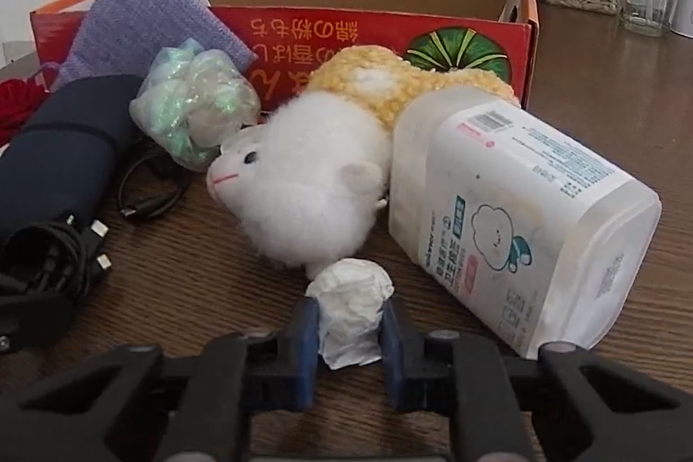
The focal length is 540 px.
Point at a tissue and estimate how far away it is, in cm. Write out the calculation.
Pixel: (349, 292)
Endpoints: (342, 259), (366, 364)
Apparent size = sqrt((366 - 342)^2 + (364 - 259)^2) = 108 px
Real size: about 3.0 cm
Distance from the camera = focal length * real size / apparent size = 540 * 3.0 / 108 = 15.0 cm
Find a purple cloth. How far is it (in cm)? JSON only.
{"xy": [142, 13], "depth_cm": 27.6}
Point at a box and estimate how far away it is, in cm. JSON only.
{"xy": [457, 20], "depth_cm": 24.6}
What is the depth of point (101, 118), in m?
0.256
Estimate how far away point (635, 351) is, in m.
0.162
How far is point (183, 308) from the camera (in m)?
0.188
